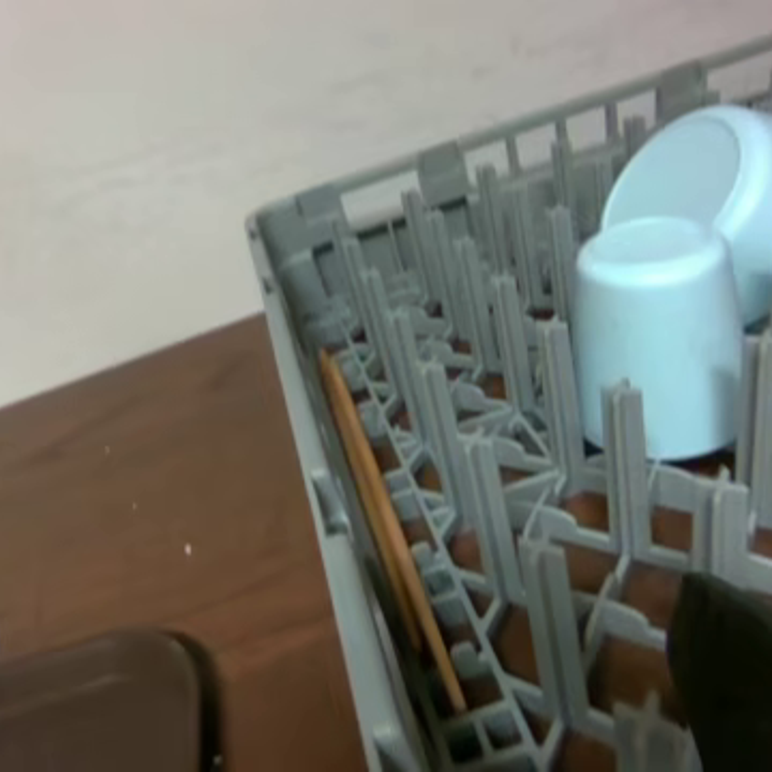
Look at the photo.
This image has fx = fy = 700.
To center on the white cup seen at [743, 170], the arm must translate right.
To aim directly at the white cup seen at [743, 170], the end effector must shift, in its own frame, up.
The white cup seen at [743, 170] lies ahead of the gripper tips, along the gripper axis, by 10.0 in.
